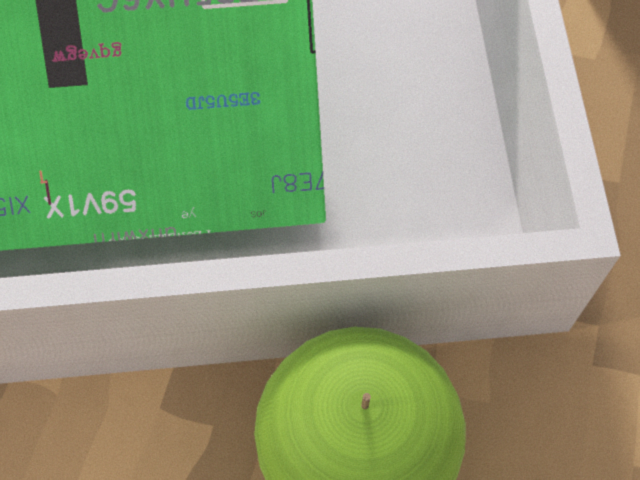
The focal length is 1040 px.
> What's the distance to the spot at <150, 250> from the camera position? Round it.
Somewhere near 43 centimeters.
> How far is the spot at <558, 110> from me, looking through this camera? Round it.
Its depth is about 37 centimeters.
> How far from the camera would you say the spot at <455, 287> is? Round it.
The camera is 36 centimeters from the spot at <455, 287>.
> In this picture, how far from the camera is the spot at <271, 207>? Round it.
About 38 centimeters.
> Could you estimate how far the spot at <281, 340> is from the camera? Round it.
The spot at <281, 340> sits about 39 centimeters away.
> Estimate the camera's range to the spot at <129, 395>. Round it.
Depth: 40 centimeters.
